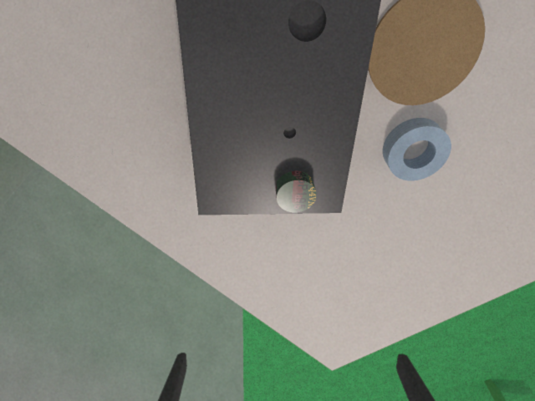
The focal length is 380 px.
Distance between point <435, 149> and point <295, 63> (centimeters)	18.0 cm
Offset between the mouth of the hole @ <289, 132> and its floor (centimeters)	0.5 cm
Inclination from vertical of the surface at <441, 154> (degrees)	90°
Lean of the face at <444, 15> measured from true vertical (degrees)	90°
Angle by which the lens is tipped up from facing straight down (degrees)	37°
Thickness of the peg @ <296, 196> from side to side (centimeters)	3.5 cm
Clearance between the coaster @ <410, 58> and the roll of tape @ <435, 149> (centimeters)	1.5 cm
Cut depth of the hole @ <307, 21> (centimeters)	0.9 cm
